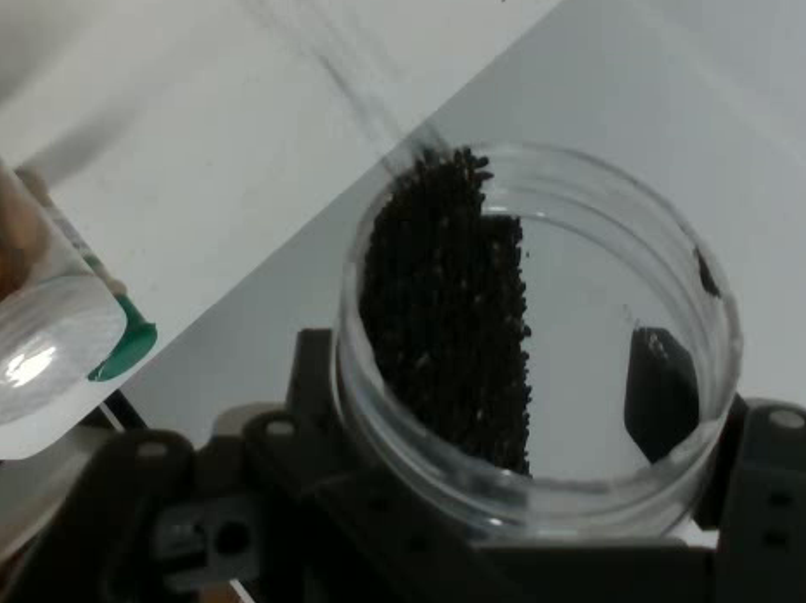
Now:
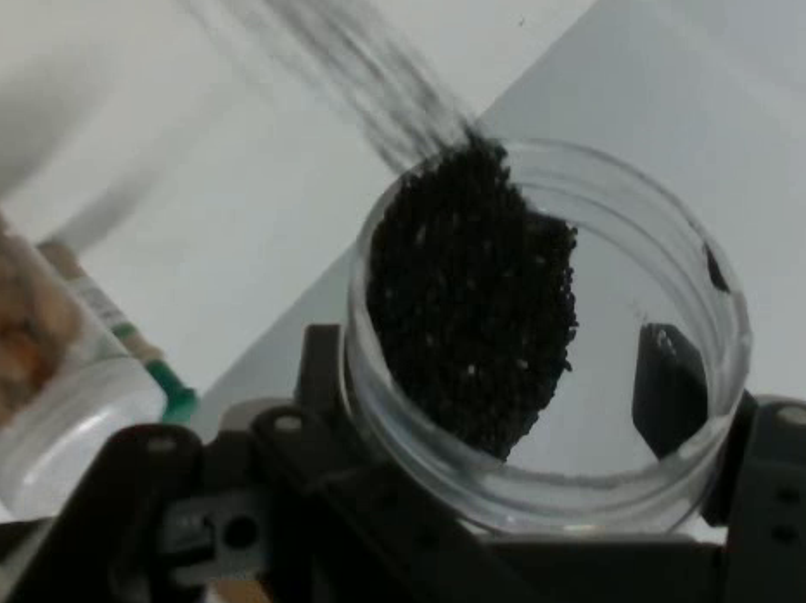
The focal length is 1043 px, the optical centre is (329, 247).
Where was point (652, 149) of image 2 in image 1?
[623, 143]
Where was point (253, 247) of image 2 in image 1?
[223, 201]
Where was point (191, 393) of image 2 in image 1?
[152, 327]
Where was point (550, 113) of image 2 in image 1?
[526, 100]
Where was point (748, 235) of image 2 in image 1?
[709, 234]
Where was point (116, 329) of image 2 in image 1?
[82, 259]
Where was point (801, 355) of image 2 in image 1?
[752, 353]
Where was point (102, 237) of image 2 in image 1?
[74, 171]
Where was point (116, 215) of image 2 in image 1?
[89, 150]
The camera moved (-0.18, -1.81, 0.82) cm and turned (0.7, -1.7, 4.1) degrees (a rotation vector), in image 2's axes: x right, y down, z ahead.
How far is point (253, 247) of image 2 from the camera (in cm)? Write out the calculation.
In image 1: (223, 201)
Lens distortion: small
Without the rotation = (223, 201) rotated by (-0.7, 1.7, -4.1) degrees = (252, 220)
Shift in y = 220 − 247 = -27 px
Pixels from centre = 220 − 247 = -27 px
Depth = (focal length × move down − pixels from centre × move ahead) ÷ shift = (1043 × (-1.81) − (-27) × 0.82) ÷ (-27) = (-1887.83 − (-22.14)) ÷ (-27) = -1865.69 ÷ (-27) = 69.1 cm
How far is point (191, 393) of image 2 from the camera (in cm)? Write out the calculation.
In image 1: (152, 327)
Lens distortion: small
Without the rotation = (152, 327) rotated by (-0.7, 1.7, -4.1) degrees = (190, 351)
Shift in y = 351 − 393 = -42 px
Pixels from centre = 351 − 247 = 104 px
Depth = (focal length × move down − pixels from centre × move ahead) ÷ shift = (1043 × (-1.81) − 104 × 0.82) ÷ (-42) = (-1887.83 − 85.28) ÷ (-42) = -1973.11 ÷ (-42) = 47.0 cm
